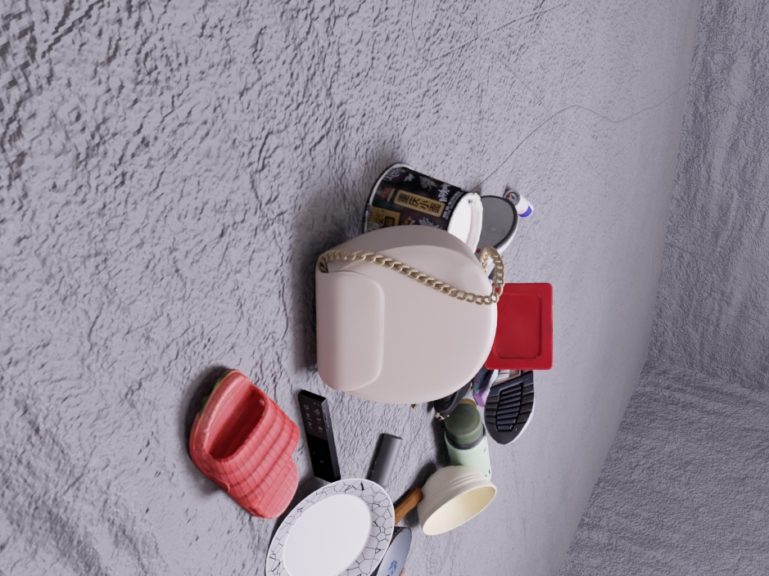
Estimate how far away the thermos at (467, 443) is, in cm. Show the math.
Opposite edges: (467, 399), (484, 475)
True size parallel to the image plane ≈ 14.5 cm
Apparent size = √((484 − 467)² + (475 − 399)²) = 78 px
Focal length ≈ 750 px
Distance from the camera = focal length × true size / apparent size = 750 × 14.5 / 78 = 139.4 cm
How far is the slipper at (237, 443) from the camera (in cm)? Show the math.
Opposite edges: (202, 406), (297, 489)
True size parallel to the image plane ≈ 13.5 cm
Apparent size = √((297 − 202)² + (489 − 406)²) = 126 px
Distance from the camera = focal length × true size / apparent size = 750 × 13.5 / 126 = 80.4 cm
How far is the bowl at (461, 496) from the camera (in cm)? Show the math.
Opposite edges: (422, 492), (496, 492)
True size parallel to the image plane ≈ 13.4 cm
Apparent size = 496 − 422 = 74 px
Distance from the camera = focal length × true size / apparent size = 750 × 13.4 / 74 = 135.8 cm
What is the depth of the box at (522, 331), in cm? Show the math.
Opposite edges: (518, 283), (518, 370)
True size parallel to the image plane ≈ 15.3 cm
Apparent size = 370 − 283 = 87 px
Distance from the camera = focal length × true size / apparent size = 750 × 15.3 / 87 = 131.9 cm
